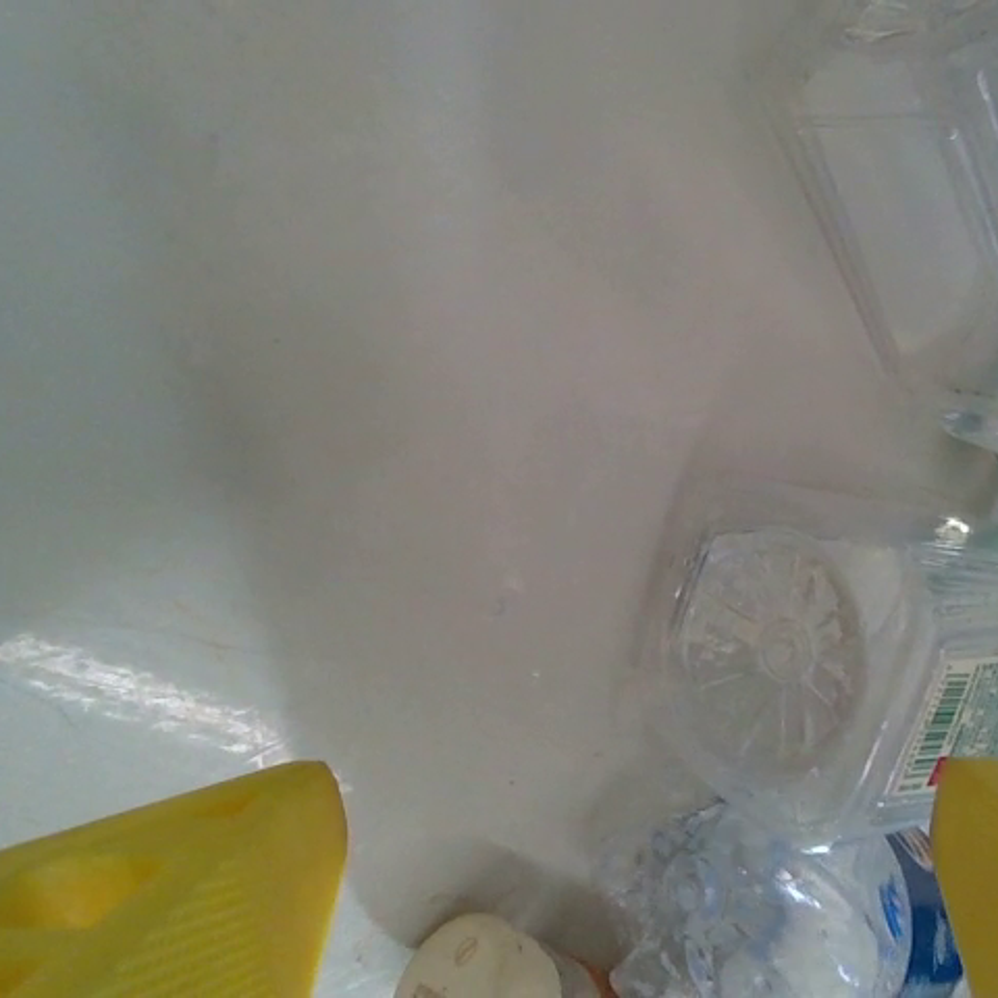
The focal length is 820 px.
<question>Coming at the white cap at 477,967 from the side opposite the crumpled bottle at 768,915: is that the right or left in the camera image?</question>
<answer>Left</answer>
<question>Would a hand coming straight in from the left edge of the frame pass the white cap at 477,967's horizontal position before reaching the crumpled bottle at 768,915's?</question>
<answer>Yes</answer>
